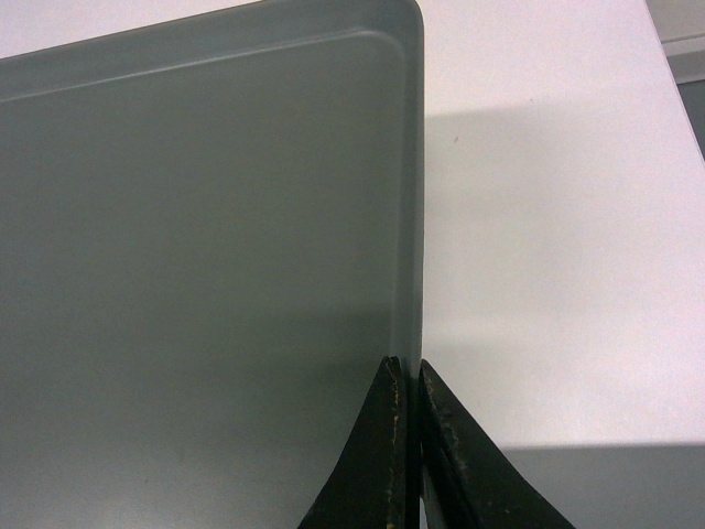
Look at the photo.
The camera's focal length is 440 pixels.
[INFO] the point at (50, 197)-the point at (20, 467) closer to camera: point at (20, 467)
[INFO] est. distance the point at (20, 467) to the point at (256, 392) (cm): 6.9
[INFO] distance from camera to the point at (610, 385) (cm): 20.4
